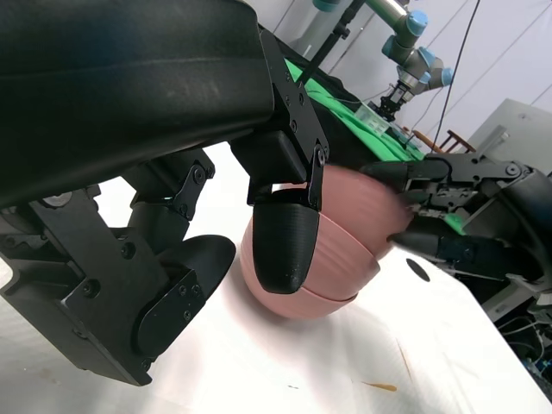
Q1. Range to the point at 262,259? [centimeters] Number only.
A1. 13.3

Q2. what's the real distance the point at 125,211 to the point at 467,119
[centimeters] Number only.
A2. 233.8

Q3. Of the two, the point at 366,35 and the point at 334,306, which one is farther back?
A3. point at 366,35

